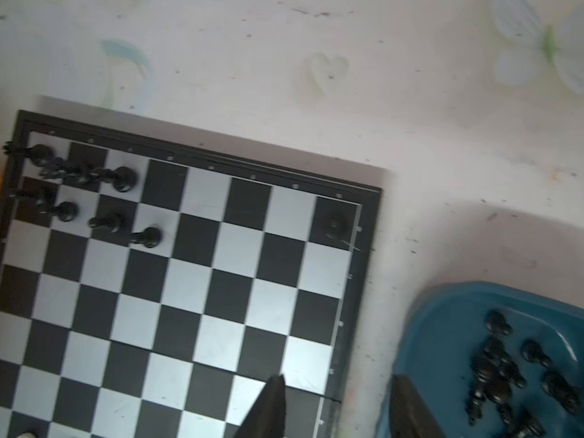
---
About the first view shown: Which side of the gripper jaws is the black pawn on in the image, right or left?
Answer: left
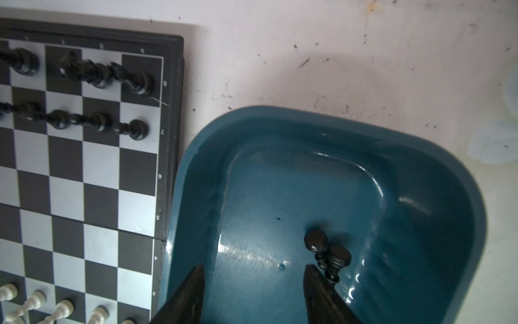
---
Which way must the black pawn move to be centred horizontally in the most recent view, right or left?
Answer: right
